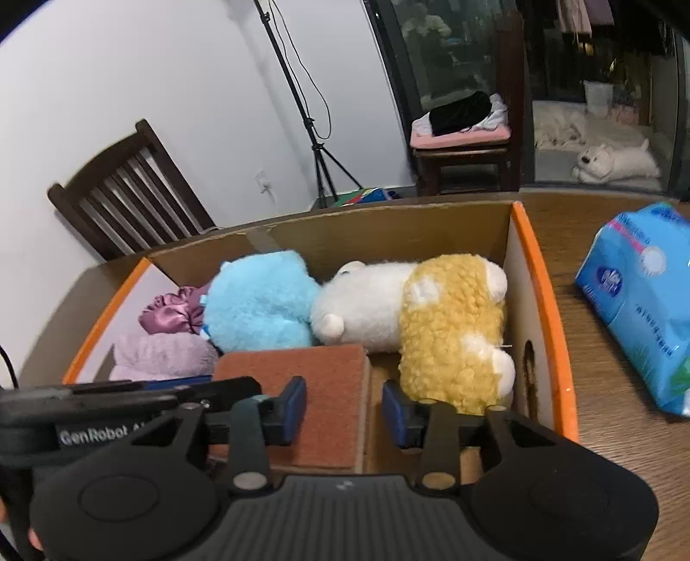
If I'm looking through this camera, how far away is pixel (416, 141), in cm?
110.5
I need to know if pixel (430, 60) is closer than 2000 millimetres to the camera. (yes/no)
Yes
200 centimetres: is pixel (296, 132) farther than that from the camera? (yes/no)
No
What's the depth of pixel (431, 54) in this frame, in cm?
113.1
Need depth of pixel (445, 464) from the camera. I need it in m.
0.062
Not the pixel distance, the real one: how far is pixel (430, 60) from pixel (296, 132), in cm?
79.8
